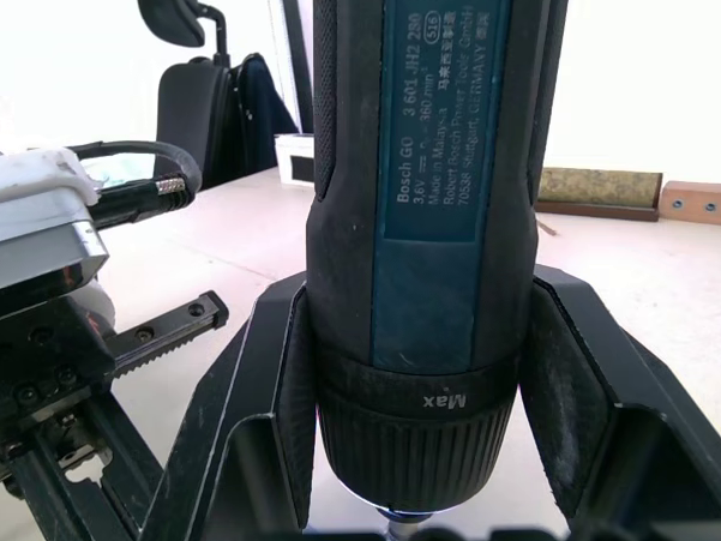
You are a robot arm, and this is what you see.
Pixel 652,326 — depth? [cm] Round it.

Maybe 32 cm.

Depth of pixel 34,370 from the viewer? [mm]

128 mm or so.

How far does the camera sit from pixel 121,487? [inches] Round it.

5 in, roughly.

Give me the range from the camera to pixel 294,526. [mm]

The camera is 68 mm from pixel 294,526.

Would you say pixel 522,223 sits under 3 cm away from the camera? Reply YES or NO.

NO

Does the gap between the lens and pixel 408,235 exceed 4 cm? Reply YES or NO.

YES

